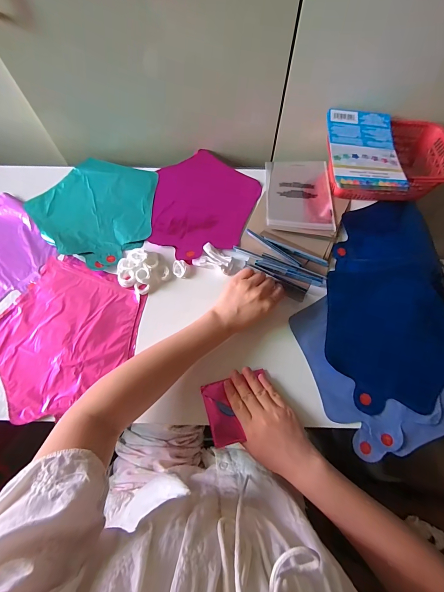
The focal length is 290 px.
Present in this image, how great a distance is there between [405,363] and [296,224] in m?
0.29

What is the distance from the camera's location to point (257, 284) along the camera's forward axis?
431 millimetres

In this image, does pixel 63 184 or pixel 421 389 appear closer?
pixel 421 389

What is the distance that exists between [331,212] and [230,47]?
1.282ft

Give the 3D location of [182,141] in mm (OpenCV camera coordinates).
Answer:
(-111, -435, 817)

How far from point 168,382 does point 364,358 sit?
0.977 feet

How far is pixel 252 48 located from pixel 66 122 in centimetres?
41.7

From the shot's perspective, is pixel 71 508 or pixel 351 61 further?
pixel 351 61

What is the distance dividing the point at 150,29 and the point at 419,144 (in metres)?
0.64

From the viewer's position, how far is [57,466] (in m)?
0.26

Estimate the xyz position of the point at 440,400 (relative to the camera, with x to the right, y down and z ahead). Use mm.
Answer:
(323, 154, 428)

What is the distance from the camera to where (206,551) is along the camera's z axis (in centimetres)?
23.9

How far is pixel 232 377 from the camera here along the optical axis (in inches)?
16.75

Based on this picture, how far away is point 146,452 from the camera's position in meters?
0.51

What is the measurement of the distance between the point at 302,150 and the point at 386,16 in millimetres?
244

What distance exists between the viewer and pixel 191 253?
1.684ft

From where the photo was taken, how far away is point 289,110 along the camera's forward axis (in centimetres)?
62.7

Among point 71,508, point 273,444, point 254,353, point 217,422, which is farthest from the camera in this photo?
point 254,353

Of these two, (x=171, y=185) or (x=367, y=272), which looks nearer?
(x=367, y=272)

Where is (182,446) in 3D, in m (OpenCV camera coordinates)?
(-0.073, 0.278, 0.535)

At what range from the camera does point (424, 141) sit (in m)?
0.57

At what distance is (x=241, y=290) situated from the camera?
1.388ft

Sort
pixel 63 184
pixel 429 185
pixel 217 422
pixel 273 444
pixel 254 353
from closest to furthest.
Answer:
pixel 273 444 < pixel 217 422 < pixel 254 353 < pixel 429 185 < pixel 63 184
